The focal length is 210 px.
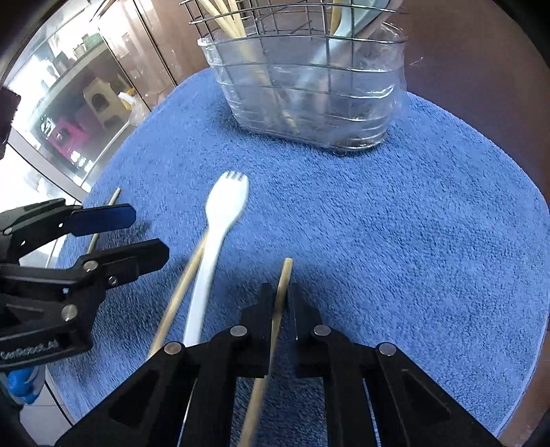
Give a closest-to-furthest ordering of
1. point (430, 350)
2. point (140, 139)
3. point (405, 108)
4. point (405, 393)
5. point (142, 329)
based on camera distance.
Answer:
point (405, 393), point (430, 350), point (142, 329), point (405, 108), point (140, 139)

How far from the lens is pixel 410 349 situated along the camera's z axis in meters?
0.099

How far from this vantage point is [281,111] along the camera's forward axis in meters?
0.138

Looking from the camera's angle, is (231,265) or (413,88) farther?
(413,88)

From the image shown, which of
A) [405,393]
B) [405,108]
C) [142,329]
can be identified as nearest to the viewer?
[405,393]

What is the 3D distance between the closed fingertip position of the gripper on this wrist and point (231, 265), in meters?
0.038

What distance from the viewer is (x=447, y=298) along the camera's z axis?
105mm

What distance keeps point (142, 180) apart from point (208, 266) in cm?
13.7

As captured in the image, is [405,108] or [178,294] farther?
[405,108]

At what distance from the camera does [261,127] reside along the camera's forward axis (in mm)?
164

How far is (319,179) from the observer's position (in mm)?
150

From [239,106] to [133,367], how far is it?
23.5 cm

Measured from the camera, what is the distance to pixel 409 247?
0.404 feet

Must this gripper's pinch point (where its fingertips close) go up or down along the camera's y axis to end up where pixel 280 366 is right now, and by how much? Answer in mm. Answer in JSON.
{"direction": "down", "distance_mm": 42}

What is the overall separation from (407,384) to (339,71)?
0.482 feet

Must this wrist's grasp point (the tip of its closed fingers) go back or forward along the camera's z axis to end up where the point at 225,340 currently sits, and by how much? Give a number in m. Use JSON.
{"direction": "back", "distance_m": 0.060}

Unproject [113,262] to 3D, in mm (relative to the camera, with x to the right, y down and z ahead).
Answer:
(-86, 15, 84)

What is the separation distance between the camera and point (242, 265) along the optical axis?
0.445 feet

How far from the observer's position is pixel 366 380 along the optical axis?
0.203 feet

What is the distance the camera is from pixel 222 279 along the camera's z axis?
13.4 centimetres

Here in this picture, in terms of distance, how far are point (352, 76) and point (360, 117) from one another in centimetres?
3.1

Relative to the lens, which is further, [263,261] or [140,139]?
[140,139]

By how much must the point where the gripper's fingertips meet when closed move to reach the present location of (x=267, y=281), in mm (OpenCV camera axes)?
(-8, -7, 0)

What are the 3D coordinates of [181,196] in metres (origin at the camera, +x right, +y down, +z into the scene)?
(-0.084, -0.033, 0.166)

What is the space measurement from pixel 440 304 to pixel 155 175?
267 mm

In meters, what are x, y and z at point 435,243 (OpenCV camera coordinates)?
(0.109, 0.006, 0.119)

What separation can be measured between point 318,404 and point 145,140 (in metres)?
0.319
